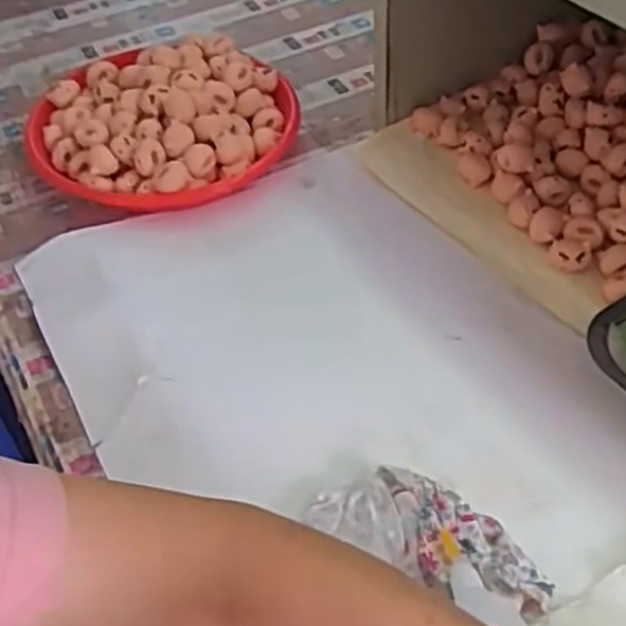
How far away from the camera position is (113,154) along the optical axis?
0.697 metres

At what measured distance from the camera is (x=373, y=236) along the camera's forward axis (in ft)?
2.173

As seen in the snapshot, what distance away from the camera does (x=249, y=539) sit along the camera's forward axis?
337mm

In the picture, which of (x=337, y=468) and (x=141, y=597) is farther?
(x=337, y=468)

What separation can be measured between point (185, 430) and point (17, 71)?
1.667 feet

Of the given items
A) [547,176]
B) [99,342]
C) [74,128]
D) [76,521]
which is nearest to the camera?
[76,521]

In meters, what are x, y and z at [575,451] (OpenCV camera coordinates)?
(0.166, 0.088, 0.513)

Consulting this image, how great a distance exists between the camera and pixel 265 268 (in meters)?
0.642

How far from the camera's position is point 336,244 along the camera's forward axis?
659 millimetres

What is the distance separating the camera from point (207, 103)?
2.384ft

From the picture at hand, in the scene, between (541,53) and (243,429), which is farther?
(541,53)

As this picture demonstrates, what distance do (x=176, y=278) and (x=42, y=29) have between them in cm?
46.7

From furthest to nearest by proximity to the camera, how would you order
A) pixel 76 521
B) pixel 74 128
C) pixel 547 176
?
pixel 74 128
pixel 547 176
pixel 76 521

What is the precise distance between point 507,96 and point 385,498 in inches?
16.34

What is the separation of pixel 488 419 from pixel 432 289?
120 mm

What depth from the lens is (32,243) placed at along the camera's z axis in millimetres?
679

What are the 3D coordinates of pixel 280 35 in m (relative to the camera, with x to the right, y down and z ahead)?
(-0.036, -0.308, 0.908)

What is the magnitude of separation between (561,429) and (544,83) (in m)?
0.339

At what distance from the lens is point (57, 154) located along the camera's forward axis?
73.8 cm

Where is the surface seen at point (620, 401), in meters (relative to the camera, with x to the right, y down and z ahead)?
(0.198, 0.057, 0.523)

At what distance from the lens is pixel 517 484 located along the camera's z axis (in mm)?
503
